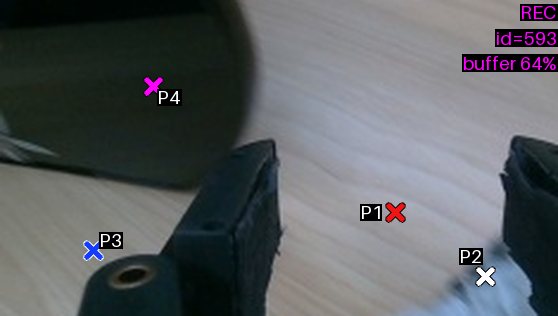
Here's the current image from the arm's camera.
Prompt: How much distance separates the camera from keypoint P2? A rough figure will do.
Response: 6 inches

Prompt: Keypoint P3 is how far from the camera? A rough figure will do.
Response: 9 inches

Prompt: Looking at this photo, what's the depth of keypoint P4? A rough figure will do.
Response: 7 inches

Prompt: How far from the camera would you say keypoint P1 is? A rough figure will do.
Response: 8 inches

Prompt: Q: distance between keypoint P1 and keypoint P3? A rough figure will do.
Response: 5 inches

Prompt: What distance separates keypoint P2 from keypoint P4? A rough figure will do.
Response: 5 inches

